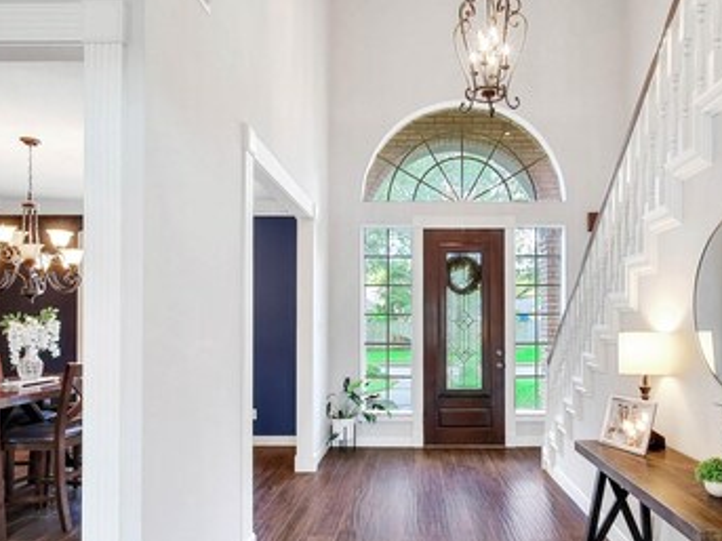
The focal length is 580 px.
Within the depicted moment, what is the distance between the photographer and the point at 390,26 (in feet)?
22.2

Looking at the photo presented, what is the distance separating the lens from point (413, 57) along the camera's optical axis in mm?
6706

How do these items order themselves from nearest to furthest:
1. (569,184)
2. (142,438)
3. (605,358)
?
(142,438), (605,358), (569,184)

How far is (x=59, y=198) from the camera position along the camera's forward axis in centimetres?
740

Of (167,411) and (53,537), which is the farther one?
(53,537)

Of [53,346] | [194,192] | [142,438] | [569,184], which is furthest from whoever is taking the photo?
[569,184]

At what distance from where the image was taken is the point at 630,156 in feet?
10.9

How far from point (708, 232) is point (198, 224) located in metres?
2.20

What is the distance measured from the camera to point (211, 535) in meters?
2.65

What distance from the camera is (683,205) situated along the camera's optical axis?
2.60 meters

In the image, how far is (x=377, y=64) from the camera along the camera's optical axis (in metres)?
6.73

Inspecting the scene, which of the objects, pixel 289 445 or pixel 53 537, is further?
pixel 289 445

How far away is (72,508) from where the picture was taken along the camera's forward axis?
4326mm

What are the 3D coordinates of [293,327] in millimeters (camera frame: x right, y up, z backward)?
(-711, -660, -6414)

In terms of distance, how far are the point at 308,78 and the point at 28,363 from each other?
342 centimetres

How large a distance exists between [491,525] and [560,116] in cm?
471

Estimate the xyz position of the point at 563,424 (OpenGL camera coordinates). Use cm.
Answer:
(170, -130, -456)

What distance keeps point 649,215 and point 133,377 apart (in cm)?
248

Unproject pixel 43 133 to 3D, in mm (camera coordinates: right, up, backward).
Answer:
(-2471, 1038, -4955)

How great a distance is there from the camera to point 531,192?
257 inches

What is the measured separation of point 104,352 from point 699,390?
240 cm

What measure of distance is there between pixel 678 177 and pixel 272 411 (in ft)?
16.0
